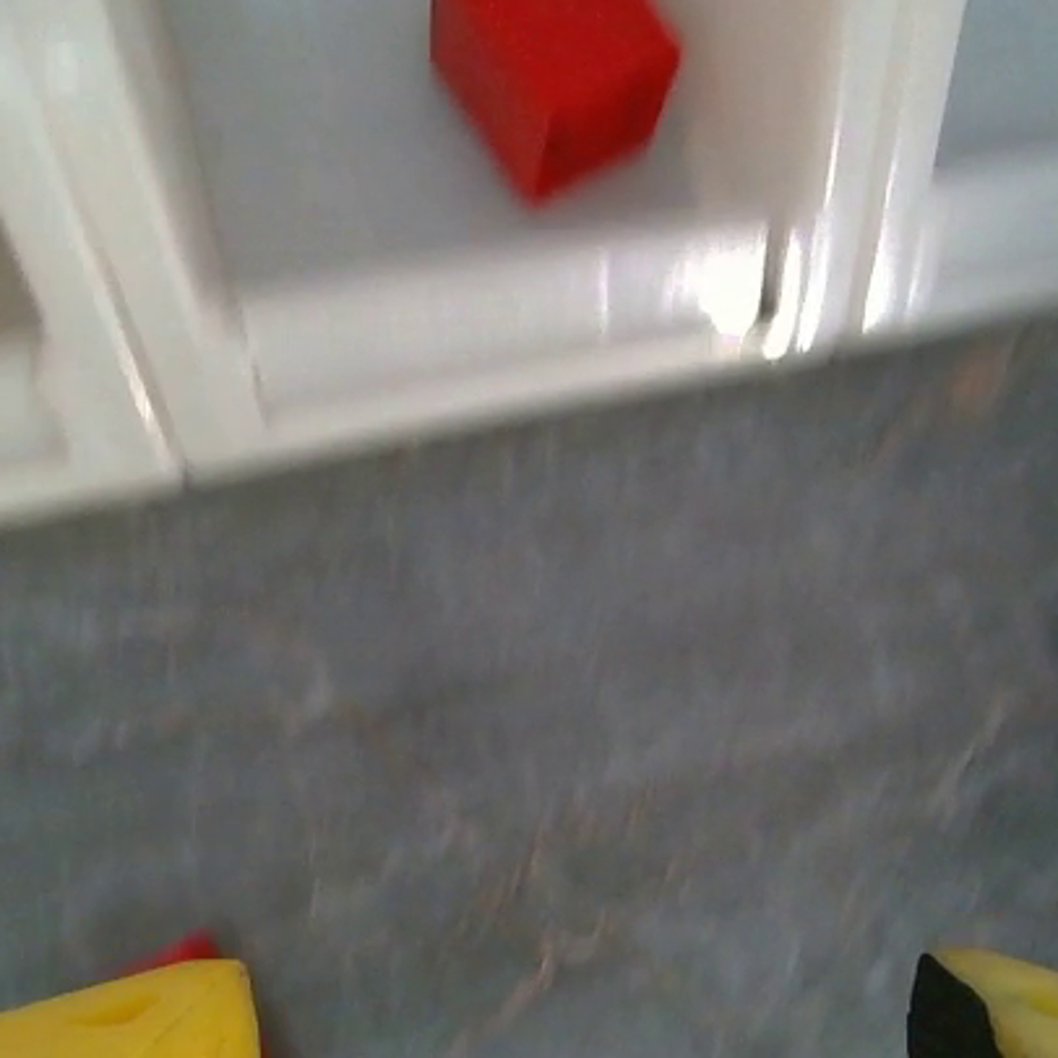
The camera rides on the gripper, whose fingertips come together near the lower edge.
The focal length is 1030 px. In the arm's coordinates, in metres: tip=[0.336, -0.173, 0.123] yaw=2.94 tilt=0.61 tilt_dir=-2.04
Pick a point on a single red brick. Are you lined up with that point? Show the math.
Single red brick: pixel (553, 87)
Spot straight below the gripper: (478, 882)
Offset right in the picture ≈ 0.011 m
Offset up in the picture ≈ 0.143 m
Picture right, in the arm's axes = (cos(yaw), sin(yaw)) = (cos(2.94), sin(2.94)) = (-0.980, 0.200)
Picture up, in the arm's axes = (-sin(yaw), cos(yaw)) = (-0.200, -0.980)
Move = offset right * picture right + offset up * picture up = 0.011 * (-0.980, 0.200) + 0.143 * (-0.200, -0.980) = (-0.039, -0.138) m
Goal = tip + move = (0.336, -0.173) + (-0.039, -0.138) = (0.297, -0.311) m
Length of the move = sqrt((-0.039)^2 + (-0.138)^2) = 0.143 m
Lined up (within 0.02 m)? 0.143 >= 0.02, so no
